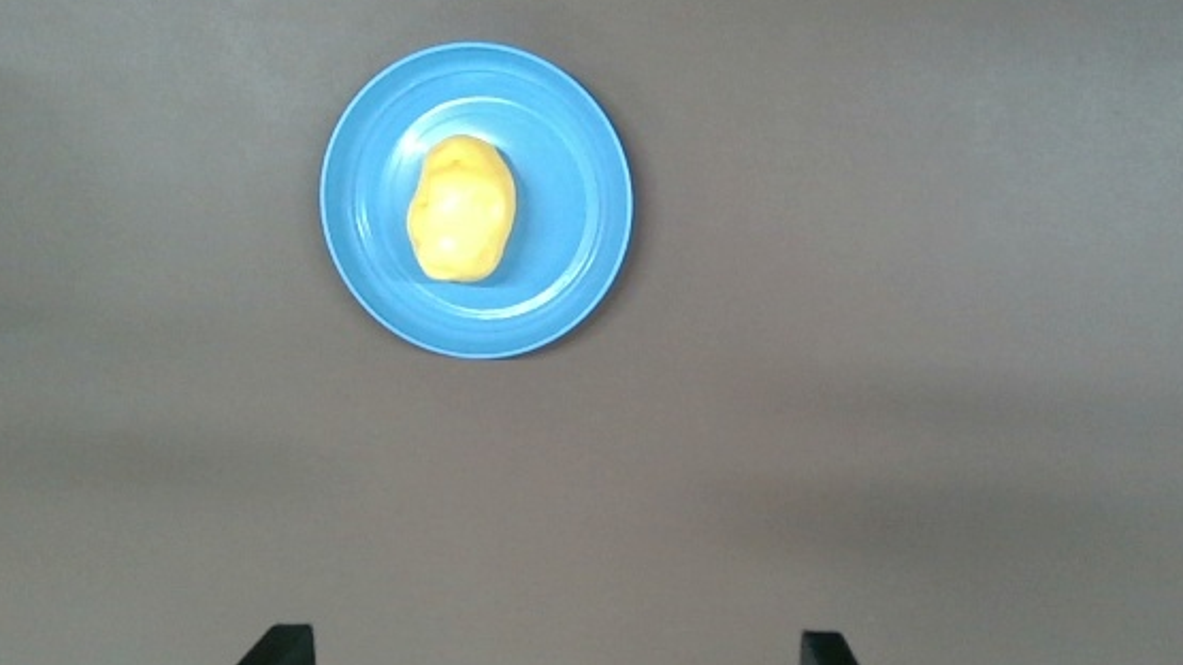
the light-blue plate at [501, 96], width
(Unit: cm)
20.1 centimeters
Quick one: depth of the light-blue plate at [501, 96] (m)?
0.529 meters
